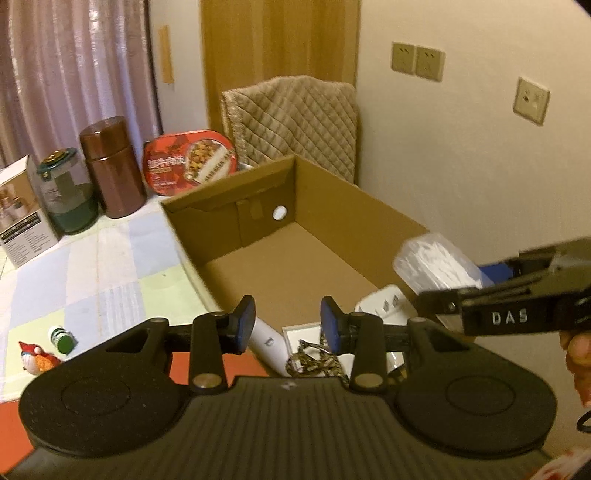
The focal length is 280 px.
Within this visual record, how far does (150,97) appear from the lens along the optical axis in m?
1.112

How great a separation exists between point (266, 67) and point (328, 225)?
1.555 ft

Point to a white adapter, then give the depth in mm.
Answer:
[384,305], 287 mm

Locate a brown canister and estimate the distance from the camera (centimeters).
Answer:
(111, 166), 44.2 centimeters

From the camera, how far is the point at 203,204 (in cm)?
34.8

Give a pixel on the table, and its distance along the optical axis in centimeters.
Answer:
(92,266), 39.5 centimeters

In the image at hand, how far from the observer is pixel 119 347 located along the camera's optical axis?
7.2 cm

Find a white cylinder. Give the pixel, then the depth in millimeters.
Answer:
(268, 343), 291 millimeters

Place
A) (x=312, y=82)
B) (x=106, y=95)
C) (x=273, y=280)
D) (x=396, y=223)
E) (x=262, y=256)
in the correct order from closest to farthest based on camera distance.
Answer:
1. (x=396, y=223)
2. (x=273, y=280)
3. (x=262, y=256)
4. (x=312, y=82)
5. (x=106, y=95)

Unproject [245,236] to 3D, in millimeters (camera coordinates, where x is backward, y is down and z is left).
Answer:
(-423, 2, 68)

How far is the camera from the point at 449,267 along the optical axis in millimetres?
195

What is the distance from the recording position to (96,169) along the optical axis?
0.432 meters

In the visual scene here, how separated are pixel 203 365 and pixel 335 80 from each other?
0.873 metres

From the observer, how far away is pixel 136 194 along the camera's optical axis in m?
0.510

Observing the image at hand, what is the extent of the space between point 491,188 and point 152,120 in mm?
1446

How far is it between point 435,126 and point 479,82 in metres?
0.191

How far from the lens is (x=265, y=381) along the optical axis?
0.060m

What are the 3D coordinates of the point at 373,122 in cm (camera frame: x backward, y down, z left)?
(-81.7, -36.7, -27.6)

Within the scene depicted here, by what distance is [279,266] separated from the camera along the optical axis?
0.407m

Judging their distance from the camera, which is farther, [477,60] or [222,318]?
[477,60]

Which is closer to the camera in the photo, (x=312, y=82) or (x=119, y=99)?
(x=312, y=82)
